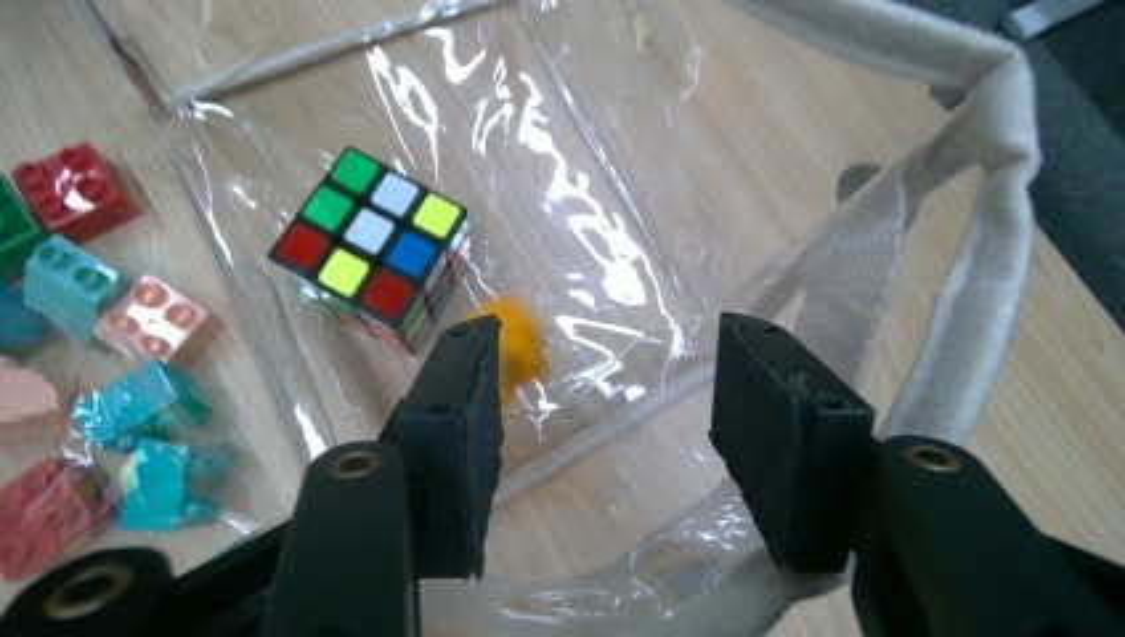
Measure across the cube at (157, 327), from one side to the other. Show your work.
Actual span ≈ 3.0 cm
Edge pixels: (137, 358), (180, 294)
Span in pixels = √((180 − 137)² + (358 − 294)²) = 77 px
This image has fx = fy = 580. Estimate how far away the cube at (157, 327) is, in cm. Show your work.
Depth = focal length × actual span ÷ span in pixels = 580 × 3.0 ÷ 77 = 22.6 cm
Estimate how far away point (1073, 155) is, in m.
1.255
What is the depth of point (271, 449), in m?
0.250
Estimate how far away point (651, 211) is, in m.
0.310
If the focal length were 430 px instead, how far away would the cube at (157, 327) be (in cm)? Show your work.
Depth = focal length × actual span ÷ span in pixels = 430 × 3.0 ÷ 77 = 16.8 cm
